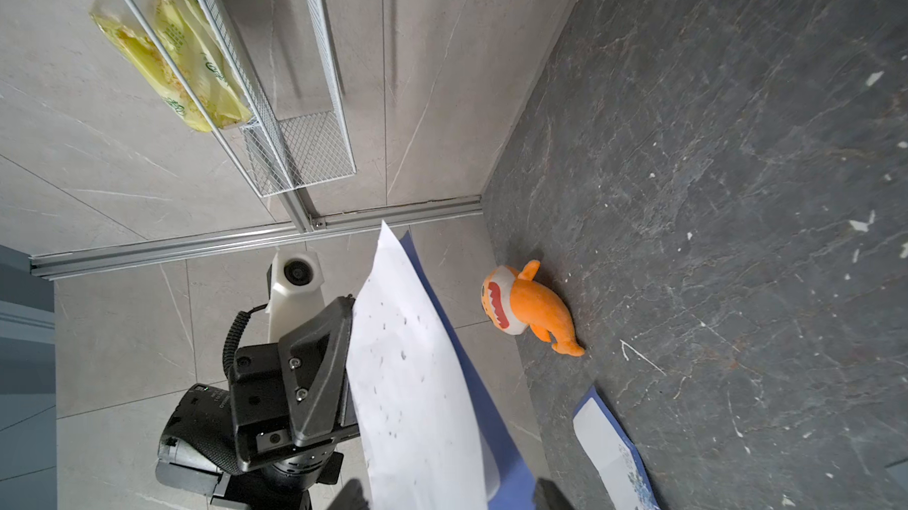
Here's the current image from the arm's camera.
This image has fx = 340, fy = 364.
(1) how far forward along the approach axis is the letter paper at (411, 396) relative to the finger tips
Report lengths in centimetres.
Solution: Approximately 3.8 centimetres.
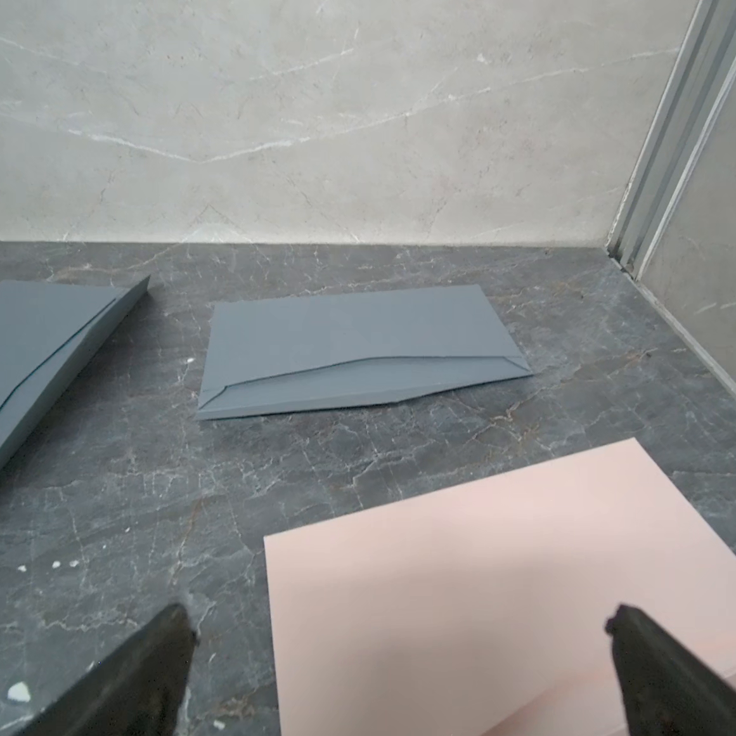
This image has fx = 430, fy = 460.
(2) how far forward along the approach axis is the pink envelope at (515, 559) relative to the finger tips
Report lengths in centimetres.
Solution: Approximately 8.3 centimetres.
